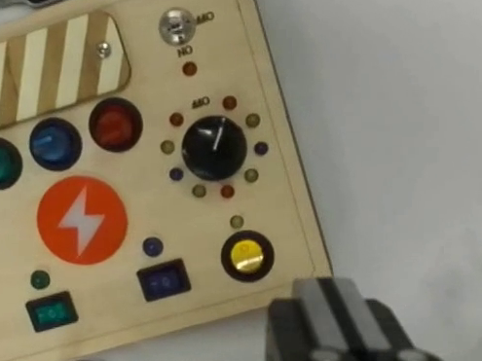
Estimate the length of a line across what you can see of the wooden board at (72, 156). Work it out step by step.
Actual span ≈ 14.6 cm
Endpoints: (24, 18), (136, 340)
Span in the image = √((136 − 24)² + (340 − 18)²) = 341 px
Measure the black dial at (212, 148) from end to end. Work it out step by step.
Actual span ≈ 2.7 cm
Endpoints: (181, 148), (246, 148)
Span in the image = 246 − 181 = 65 px
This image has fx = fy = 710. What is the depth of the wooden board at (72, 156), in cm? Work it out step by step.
Distance from the camera = focal length × actual span ÷ span in the image = 710 × 14.6 ÷ 341 = 30.4 cm
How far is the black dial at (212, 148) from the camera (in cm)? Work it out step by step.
Distance from the camera = focal length × actual span ÷ span in the image = 710 × 2.7 ÷ 65 = 29.5 cm
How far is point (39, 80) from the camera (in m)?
0.296
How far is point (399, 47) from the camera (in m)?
0.311
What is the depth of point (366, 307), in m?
0.154
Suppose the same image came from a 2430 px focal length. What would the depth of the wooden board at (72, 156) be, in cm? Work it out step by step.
Distance from the camera = focal length × actual span ÷ span in the image = 2430 × 14.6 ÷ 341 = 104.0 cm
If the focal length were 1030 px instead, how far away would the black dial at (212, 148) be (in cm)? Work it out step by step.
Distance from the camera = focal length × actual span ÷ span in the image = 1030 × 2.7 ÷ 65 = 42.8 cm
